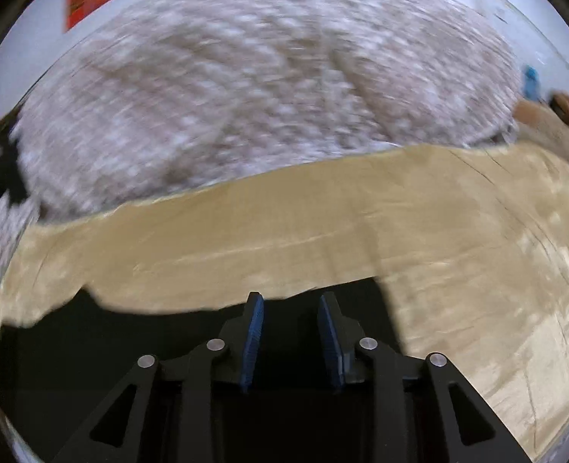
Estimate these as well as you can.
Of the two, the spot at (x=412, y=239) and the spot at (x=229, y=172), which one is farther back?
spot at (x=229, y=172)

depth of the spot at (x=328, y=146)
I need it in meters. Leave out the unit.
0.43

the depth at the spot at (x=359, y=94) (meters)? Leave out the unit.
0.36

Compare the depth of the spot at (x=395, y=335) and the spot at (x=245, y=103); which is closer to the camera?
spot at (x=395, y=335)

For the log: distance between the spot at (x=245, y=103) and the spot at (x=412, y=239) (meters)? Leave out the unit.
0.33

How far does the camera sit from the spot at (x=362, y=150) (meters)? Leave out the unit.
0.43

Measure the straight-line distance from the spot at (x=395, y=335) to the spot at (x=229, y=172). I need it in meters. Leave out the unit.
0.39

Please determine how far apart the spot at (x=328, y=146) and the spot at (x=362, y=150) are. I need it in meters. Leave out the unit.
0.07

